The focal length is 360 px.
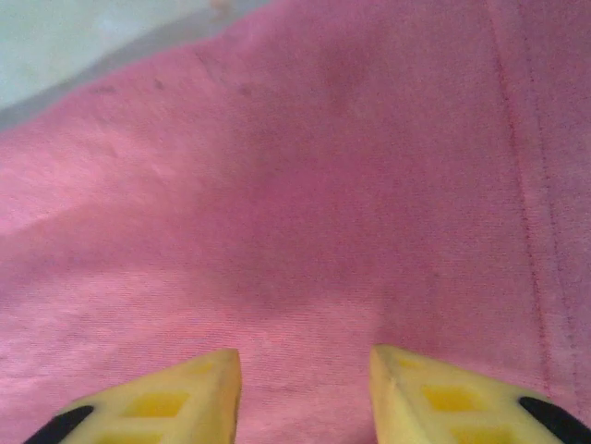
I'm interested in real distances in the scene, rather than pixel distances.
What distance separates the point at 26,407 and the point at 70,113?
11.1 cm

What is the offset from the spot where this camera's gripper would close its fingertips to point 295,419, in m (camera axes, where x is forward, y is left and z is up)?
(0.022, 0.002, -0.027)

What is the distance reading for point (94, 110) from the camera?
0.111m

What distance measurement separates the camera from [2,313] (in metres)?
0.129

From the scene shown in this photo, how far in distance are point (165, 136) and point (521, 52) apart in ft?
0.325

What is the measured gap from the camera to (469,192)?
0.096 meters

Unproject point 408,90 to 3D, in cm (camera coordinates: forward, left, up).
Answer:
(9.6, -2.9, 3.5)

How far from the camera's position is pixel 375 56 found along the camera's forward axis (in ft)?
0.315

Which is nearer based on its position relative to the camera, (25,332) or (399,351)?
(399,351)

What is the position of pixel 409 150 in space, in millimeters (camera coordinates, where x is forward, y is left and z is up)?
(98, -30, 20)

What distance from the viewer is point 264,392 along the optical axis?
0.116 m

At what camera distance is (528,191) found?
9.3 cm

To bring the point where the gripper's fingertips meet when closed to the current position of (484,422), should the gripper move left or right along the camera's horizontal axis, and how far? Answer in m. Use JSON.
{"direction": "right", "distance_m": 0.029}

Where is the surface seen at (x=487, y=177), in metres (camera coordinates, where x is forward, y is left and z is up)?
(0.095, -0.050, 0.012)

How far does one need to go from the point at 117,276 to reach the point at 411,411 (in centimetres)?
10.0

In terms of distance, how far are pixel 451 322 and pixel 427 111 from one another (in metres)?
0.059

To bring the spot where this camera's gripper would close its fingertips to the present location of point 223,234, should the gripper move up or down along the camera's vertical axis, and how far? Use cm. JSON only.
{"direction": "up", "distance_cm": 3.3}

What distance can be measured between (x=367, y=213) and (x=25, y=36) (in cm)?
12.1

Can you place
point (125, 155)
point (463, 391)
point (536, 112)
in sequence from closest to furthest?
point (463, 391), point (536, 112), point (125, 155)

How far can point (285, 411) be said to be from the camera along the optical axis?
0.378ft

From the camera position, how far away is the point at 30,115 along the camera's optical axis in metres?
0.118

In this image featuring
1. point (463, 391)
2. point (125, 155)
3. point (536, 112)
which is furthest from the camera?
point (125, 155)

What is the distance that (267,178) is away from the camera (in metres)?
0.106

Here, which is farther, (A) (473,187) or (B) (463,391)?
(A) (473,187)

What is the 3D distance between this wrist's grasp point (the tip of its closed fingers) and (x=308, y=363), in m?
0.020

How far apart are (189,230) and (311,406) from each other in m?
0.068

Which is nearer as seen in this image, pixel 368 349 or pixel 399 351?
pixel 399 351
